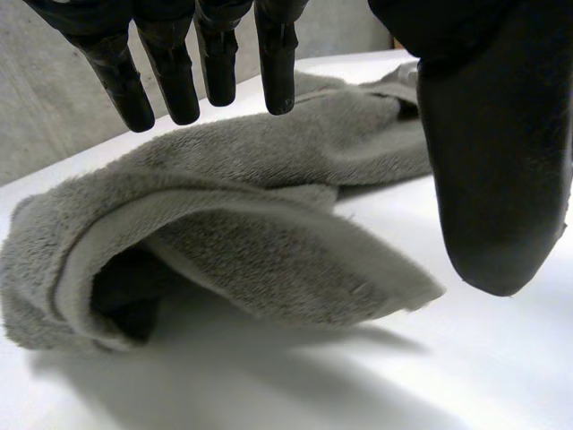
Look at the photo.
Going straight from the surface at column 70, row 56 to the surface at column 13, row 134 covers 0.163m.
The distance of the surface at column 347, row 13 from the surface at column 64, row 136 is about 0.917m.
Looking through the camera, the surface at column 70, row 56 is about 0.601m away.
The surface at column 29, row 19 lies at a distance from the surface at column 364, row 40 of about 0.994m.
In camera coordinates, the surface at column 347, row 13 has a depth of 1.110m.
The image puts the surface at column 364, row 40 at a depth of 1.213m.
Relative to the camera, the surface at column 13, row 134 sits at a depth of 0.568m.
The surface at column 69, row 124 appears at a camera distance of 0.622m.
